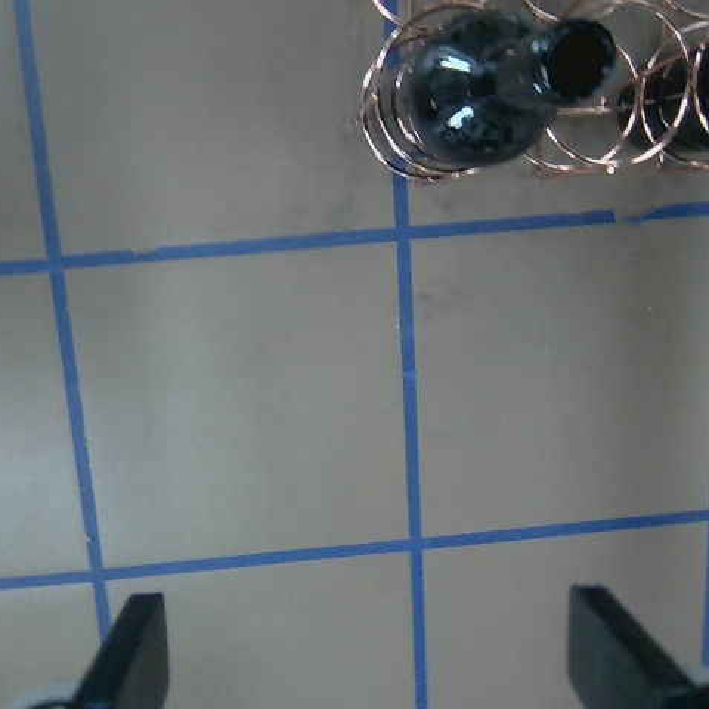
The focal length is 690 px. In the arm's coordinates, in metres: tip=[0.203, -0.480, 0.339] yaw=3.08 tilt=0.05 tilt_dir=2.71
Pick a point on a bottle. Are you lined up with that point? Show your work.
Bottle: pixel (483, 84)
Going straight down, the gripper lands at: (308, 373)
Offset right in the picture ~ 0.071 m
Offset up in the picture ~ 0.152 m
Picture right, in the arm's axes = (cos(yaw), sin(yaw)) = (cos(3.08), sin(3.08)) = (-0.998, 0.062)
Picture up, in the arm's axes = (-sin(yaw), cos(yaw)) = (-0.062, -0.998)
Move = offset right * picture right + offset up * picture up = 0.071 * (-0.998, 0.062) + 0.152 * (-0.062, -0.998) = (-0.080, -0.147) m
Target = tip + move = (0.203, -0.480) + (-0.080, -0.147) = (0.123, -0.627) m
Length of the move = sqrt((-0.080)**2 + (-0.147)**2) = 0.167 m
Lined up (within 0.02 m)? 0.167 >= 0.02, so no
